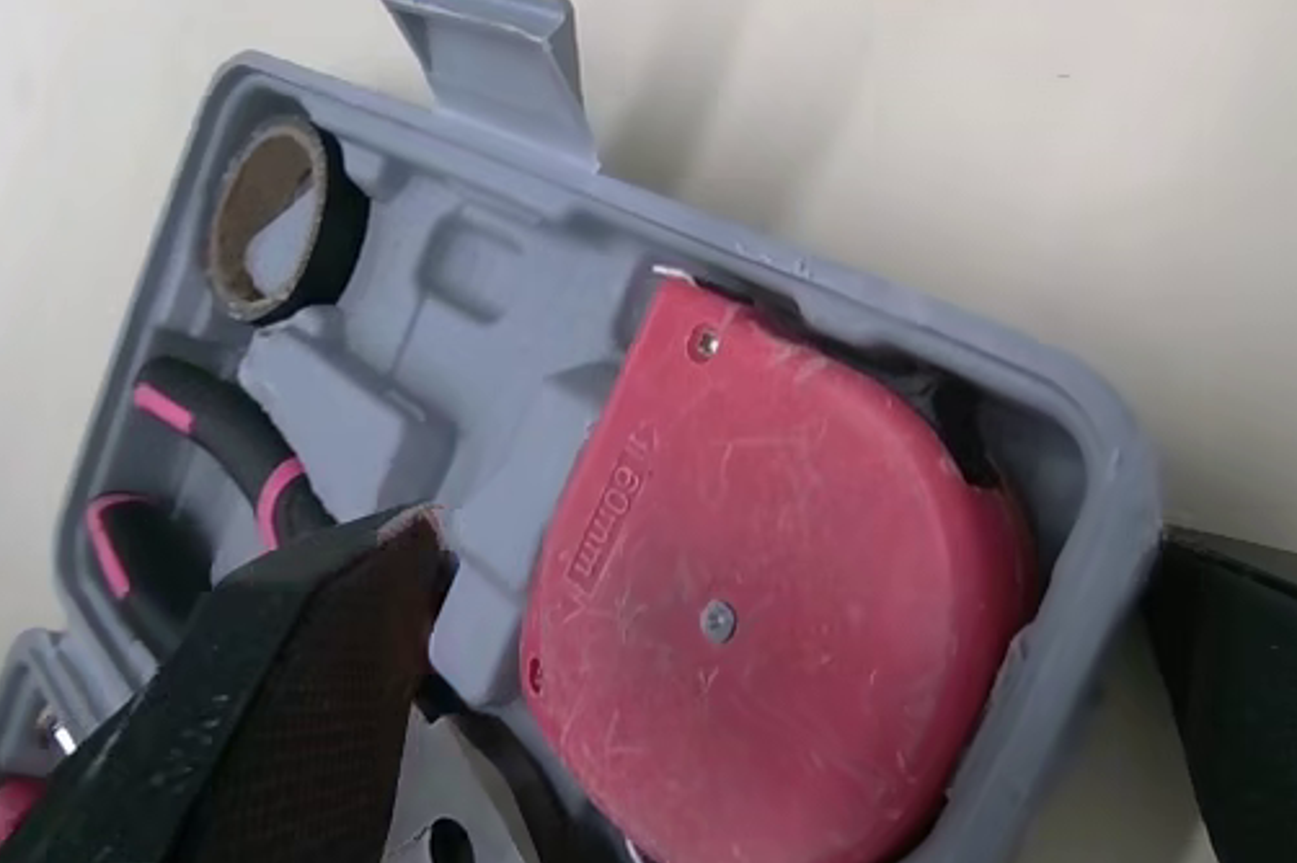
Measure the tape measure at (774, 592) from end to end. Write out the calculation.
Actual size ≈ 5.5 cm
Endpoints: (648, 854), (877, 382)
Size in the image = √((877 − 648)² + (854 − 382)²) = 525 px
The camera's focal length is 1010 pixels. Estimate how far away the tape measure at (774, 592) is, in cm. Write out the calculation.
Distance from the camera = focal length × actual size ÷ size in the image = 1010 × 5.5 ÷ 525 = 10.6 cm
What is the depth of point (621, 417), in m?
0.118
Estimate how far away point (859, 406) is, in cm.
9.8
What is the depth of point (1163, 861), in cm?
9.2
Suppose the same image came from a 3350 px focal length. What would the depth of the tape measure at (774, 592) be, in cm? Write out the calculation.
Distance from the camera = focal length × actual size ÷ size in the image = 3350 × 5.5 ÷ 525 = 35.1 cm
